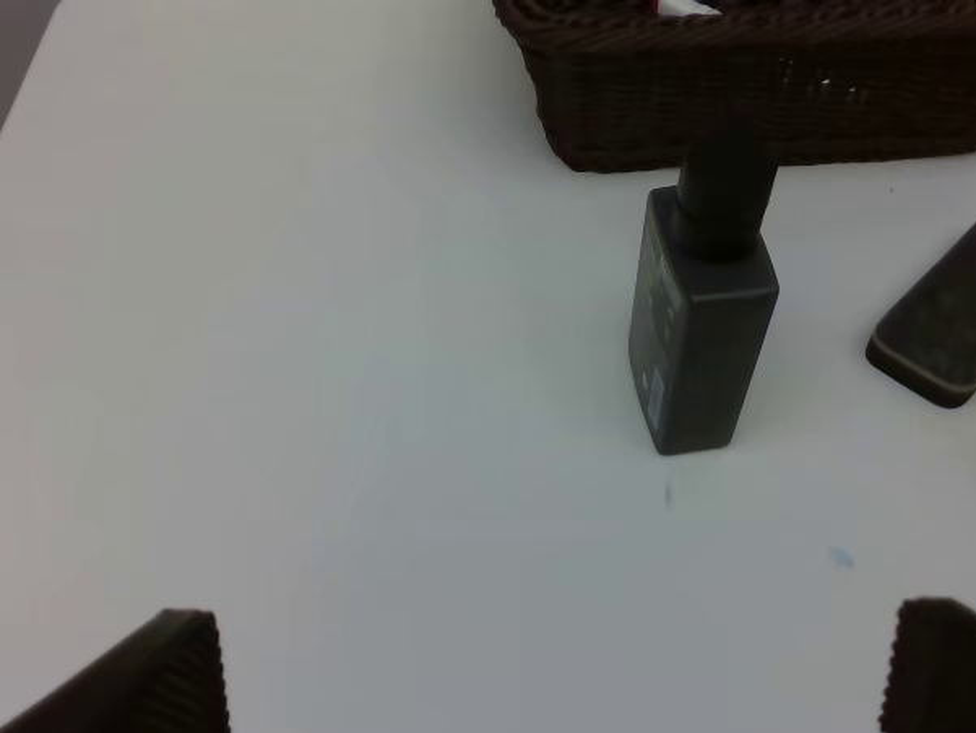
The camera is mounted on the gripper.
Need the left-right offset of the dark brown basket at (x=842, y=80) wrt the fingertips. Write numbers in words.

right six inches

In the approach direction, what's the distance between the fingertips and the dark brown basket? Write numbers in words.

fifteen inches

